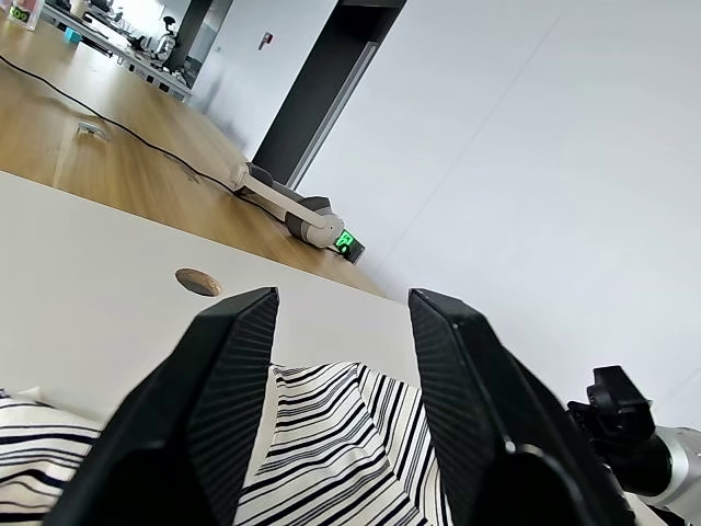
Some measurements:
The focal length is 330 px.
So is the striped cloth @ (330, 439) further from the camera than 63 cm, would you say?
Nope.
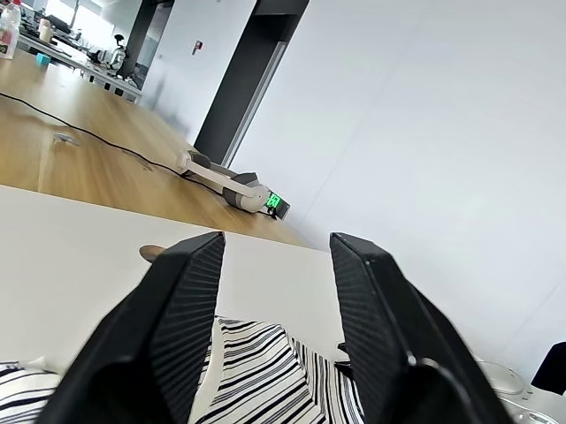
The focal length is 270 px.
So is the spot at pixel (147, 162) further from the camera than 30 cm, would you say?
Yep.
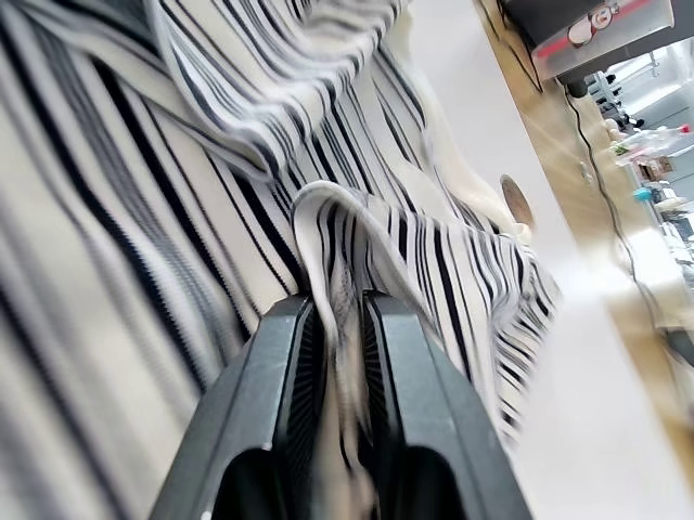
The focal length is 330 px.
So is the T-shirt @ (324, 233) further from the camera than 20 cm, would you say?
Nope.
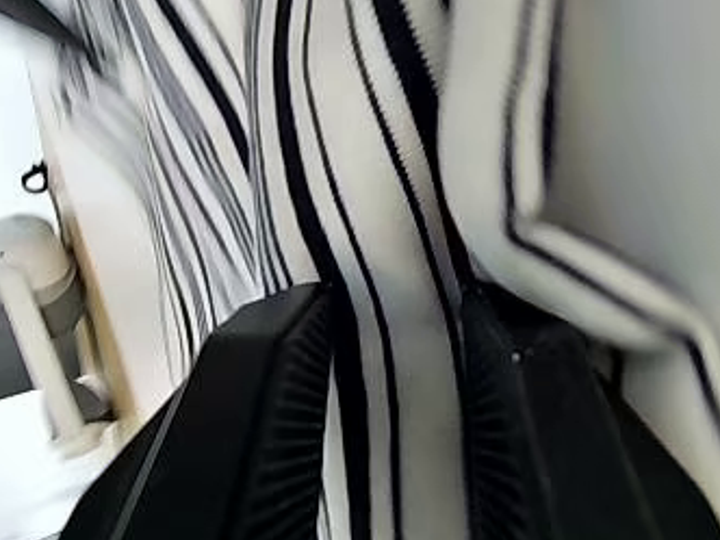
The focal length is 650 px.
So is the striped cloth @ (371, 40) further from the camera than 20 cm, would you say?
Nope.
